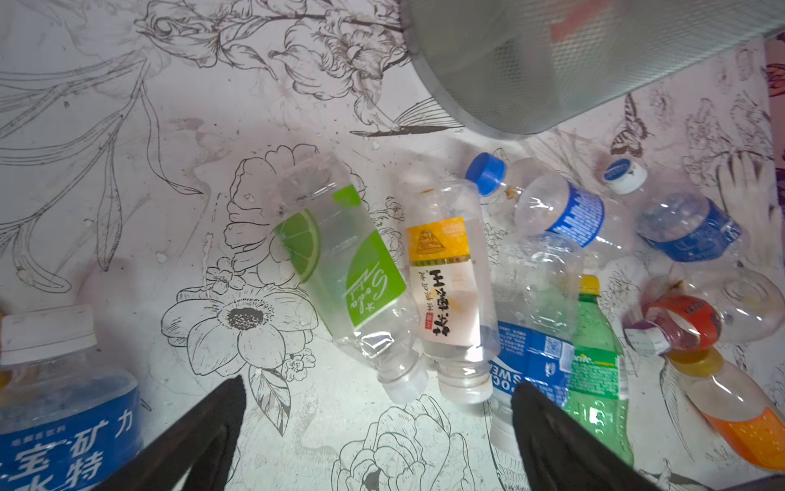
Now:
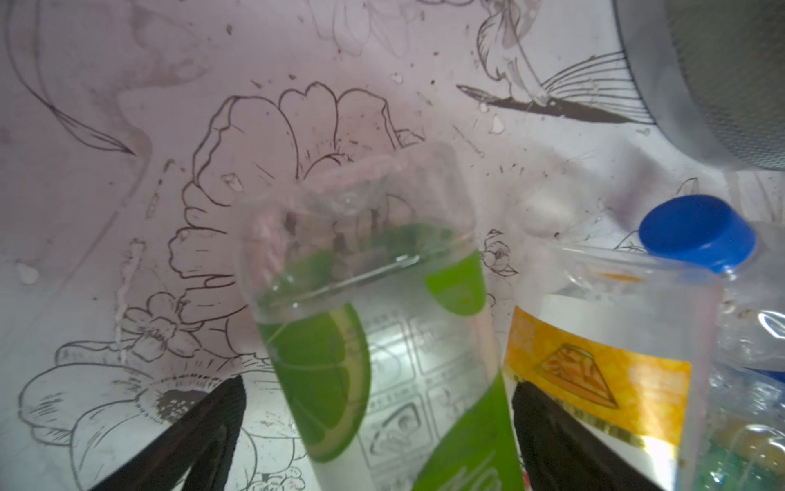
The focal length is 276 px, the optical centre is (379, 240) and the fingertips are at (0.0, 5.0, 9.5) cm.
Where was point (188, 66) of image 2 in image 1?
[222, 151]
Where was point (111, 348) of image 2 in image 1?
[202, 290]
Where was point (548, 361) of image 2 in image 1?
[419, 244]
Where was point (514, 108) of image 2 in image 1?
[382, 135]
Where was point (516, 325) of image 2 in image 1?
[407, 237]
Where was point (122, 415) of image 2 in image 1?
[211, 326]
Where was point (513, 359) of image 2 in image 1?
[410, 254]
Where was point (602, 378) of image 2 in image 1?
[436, 238]
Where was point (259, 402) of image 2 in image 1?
[280, 310]
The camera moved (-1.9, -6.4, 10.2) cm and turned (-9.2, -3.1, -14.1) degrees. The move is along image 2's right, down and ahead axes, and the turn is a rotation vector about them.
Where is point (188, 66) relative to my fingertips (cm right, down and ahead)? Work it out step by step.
Match in image 1: (222, 151)
Lens distortion: small
Without the rotation = (222, 151) rotated by (9.2, 3.1, 14.1) degrees = (263, 66)
Shift in x = 263 - 188 = 75 px
Pixels from centre = 263 - 379 = -116 px
Depth = (focal length * move right - pixels from centre * move ahead) / shift = (276 * (-1.9) - (-116) * 10.2) / 75 = (-524.4 - (-1183.2)) / 75 = 658.8 / 75 = 8.8 cm
Right of the camera ≈ -6.1 cm
Down from the camera ≈ -5.2 cm
Offset = (right, down, depth) - fingertips = (-6.1, -5.2, 8.8) - (0.0, 5.0, 9.5) = (-6.1, -10.2, -0.7) cm
Would the fingertips close on that exact spot? no
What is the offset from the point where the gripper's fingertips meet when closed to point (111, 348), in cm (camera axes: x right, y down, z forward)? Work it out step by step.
Match in image 1: (202, 290)
Lens distortion: small
Without the rotation = (202, 290) rotated by (9.2, 3.1, 14.1) degrees = (222, 204)
Shift in y = 204 - 348 = -144 px
Pixels from centre = 204 - 240 = -36 px
Depth = (focal length * move down - pixels from centre * move ahead) / shift = (276 * (-6.4) - (-36) * 10.2) / (-144) = (-1766.4 - (-367.2)) / (-144) = -1399.2 / (-144) = 9.7 cm
Right of the camera ≈ -9.5 cm
Down from the camera ≈ 3.6 cm
Offset = (right, down, depth) - fingertips = (-9.5, 3.6, 9.7) - (0.0, 5.0, 9.5) = (-9.5, -1.4, 0.2) cm
Would the fingertips close on that exact spot? no
